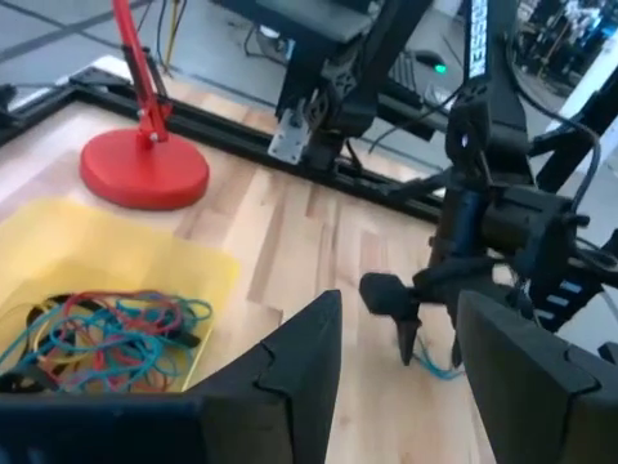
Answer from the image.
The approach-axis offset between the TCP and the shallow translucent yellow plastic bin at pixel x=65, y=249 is 27.5 centimetres.
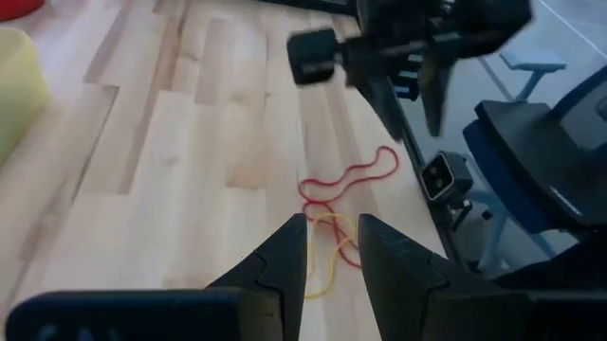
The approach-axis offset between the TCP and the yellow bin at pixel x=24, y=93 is 20.8 centimetres.
